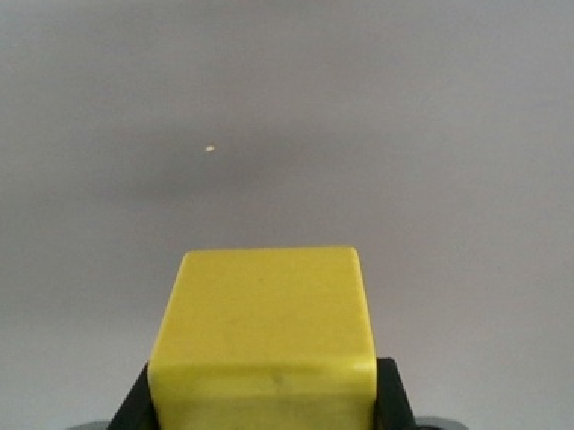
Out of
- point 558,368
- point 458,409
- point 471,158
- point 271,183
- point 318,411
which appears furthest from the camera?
point 458,409

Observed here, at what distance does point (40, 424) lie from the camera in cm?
65.6

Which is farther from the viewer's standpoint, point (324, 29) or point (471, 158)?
point (471, 158)

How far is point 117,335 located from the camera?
0.582 m

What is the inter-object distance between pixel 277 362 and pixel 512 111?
0.363 m

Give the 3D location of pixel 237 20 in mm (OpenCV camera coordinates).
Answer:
(-37, -144, 427)

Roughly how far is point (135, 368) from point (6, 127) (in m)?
0.262

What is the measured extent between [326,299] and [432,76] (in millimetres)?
320

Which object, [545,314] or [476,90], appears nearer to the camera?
[476,90]

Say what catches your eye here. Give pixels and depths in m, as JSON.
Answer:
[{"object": "yellow block", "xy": [261, 391], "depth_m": 0.128}]

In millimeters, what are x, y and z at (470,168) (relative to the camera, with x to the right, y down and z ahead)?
(144, -36, 454)

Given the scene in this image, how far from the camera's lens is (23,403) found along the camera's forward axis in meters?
0.643

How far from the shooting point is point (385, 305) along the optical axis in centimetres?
52.3

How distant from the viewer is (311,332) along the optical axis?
0.445ft

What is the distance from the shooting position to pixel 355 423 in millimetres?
132

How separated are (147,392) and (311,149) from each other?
342mm

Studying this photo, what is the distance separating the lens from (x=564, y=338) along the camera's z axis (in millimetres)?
514

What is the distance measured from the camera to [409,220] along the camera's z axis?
18.98 inches
